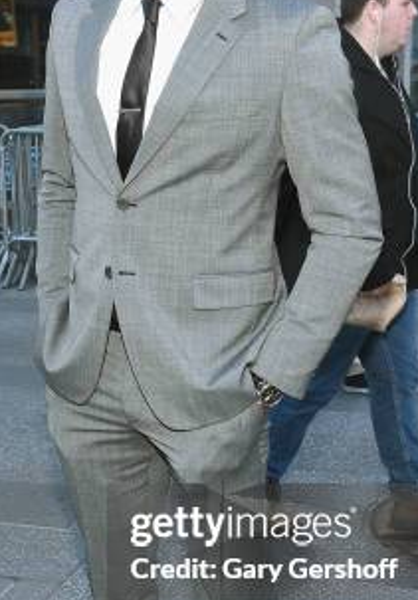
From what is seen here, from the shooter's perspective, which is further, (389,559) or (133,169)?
(389,559)

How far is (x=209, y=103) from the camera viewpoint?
82.2 inches

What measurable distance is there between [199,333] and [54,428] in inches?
17.3

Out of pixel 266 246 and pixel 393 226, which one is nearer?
pixel 266 246

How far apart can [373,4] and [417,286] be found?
3.27 ft

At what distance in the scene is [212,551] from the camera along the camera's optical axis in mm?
2267

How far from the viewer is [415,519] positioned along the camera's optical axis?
13.5 feet

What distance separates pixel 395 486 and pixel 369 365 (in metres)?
0.49

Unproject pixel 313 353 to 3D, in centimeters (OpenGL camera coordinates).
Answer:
(20, -10, -212)

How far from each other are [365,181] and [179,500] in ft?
2.53

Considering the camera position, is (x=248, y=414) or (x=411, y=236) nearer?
(x=248, y=414)

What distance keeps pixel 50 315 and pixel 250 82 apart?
0.66 m

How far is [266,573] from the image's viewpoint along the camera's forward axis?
247 centimetres

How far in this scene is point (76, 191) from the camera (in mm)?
2404

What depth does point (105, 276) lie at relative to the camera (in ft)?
7.24

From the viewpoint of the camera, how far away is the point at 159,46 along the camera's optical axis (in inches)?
86.4

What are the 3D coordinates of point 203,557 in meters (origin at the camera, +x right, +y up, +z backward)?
(-0.01, -0.53, -2.27)

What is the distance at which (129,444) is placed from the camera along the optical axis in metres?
2.33

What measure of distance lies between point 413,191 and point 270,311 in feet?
6.08

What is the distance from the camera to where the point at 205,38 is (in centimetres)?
212

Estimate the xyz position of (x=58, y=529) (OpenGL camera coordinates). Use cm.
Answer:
(-57, -87, -423)
